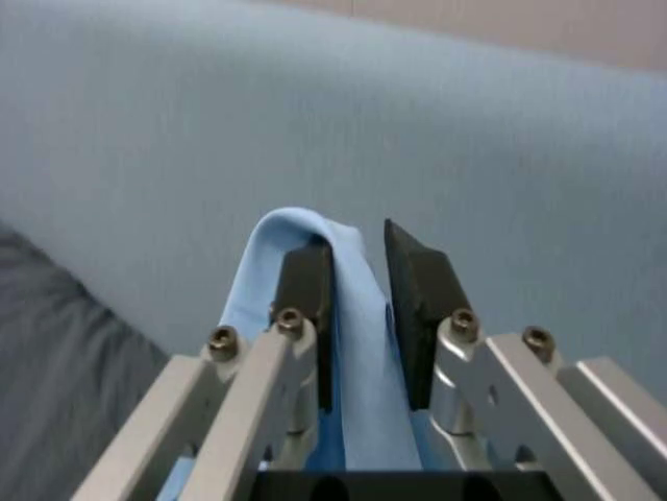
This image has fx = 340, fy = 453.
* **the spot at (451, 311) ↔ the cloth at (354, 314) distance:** 3.4 cm
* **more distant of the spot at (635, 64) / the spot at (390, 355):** The spot at (635, 64)
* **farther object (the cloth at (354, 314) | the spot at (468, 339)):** The cloth at (354, 314)
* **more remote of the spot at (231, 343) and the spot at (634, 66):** The spot at (634, 66)
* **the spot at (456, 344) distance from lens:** 8.8 cm
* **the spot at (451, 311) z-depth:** 9.7 cm
